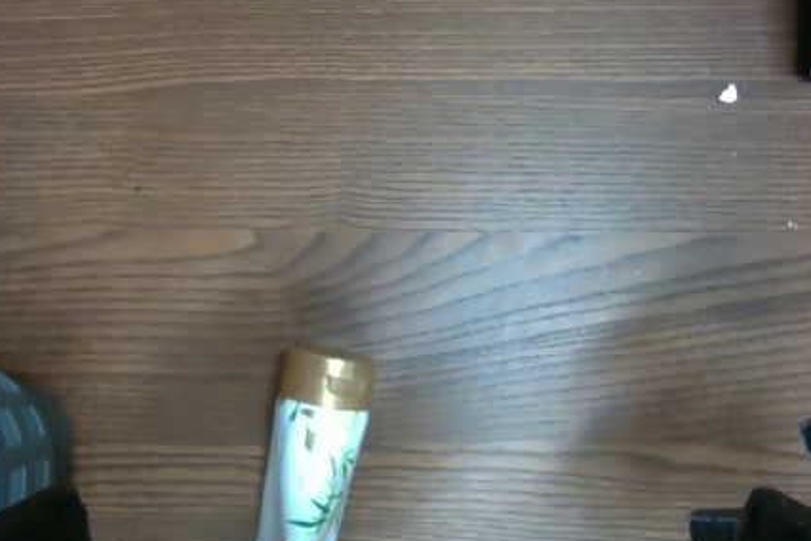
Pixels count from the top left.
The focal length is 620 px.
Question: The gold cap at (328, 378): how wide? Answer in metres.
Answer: 0.026

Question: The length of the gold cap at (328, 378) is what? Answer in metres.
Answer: 0.046

